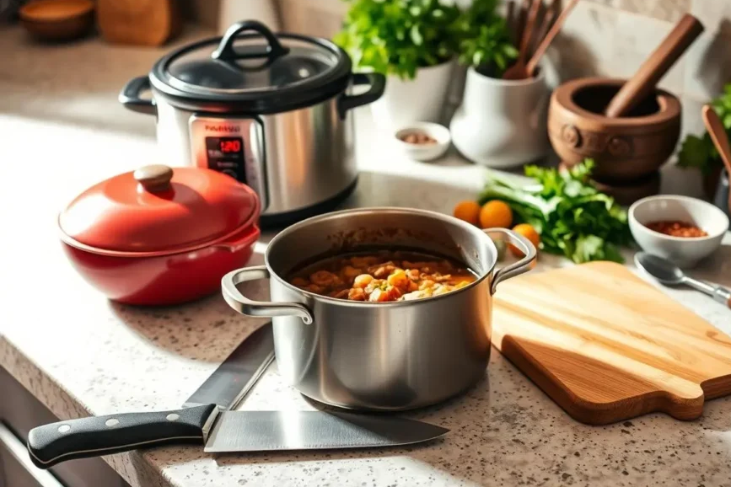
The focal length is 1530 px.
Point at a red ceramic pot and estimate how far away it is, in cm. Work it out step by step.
Location: (162, 234)
Endpoints: (63, 244), (256, 222)
Size in the image = √((256 - 63)² + (244 - 222)²) = 194 px
Physical size ≈ 20.2 cm
Depth = focal length · physical size / size in the image = 1530 · 20.2 / 194 = 159.3 cm
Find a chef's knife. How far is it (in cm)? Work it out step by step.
Location: (220, 431)
Endpoints: (30, 439), (441, 428)
Size in the image = √((441 - 30)² + (439 - 428)²) = 411 px
Physical size ≈ 37.9 cm
Depth = focal length · physical size / size in the image = 1530 · 37.9 / 411 = 141.1 cm
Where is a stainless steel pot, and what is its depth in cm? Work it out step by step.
Location: (380, 330)
Endpoints: (235, 309), (533, 265)
Size in the image = √((533 - 235)² + (309 - 265)²) = 301 px
Physical size ≈ 28.1 cm
Depth = focal length · physical size / size in the image = 1530 · 28.1 / 301 = 142.8 cm
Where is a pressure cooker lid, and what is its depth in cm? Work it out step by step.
Location: (255, 67)
Endpoints: (154, 69), (350, 66)
Size in the image = √((350 - 154)² + (69 - 66)²) = 196 px
Physical size ≈ 22.3 cm
Depth = focal length · physical size / size in the image = 1530 · 22.3 / 196 = 174.1 cm
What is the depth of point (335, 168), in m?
1.793
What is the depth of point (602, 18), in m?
1.951
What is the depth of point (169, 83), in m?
1.718
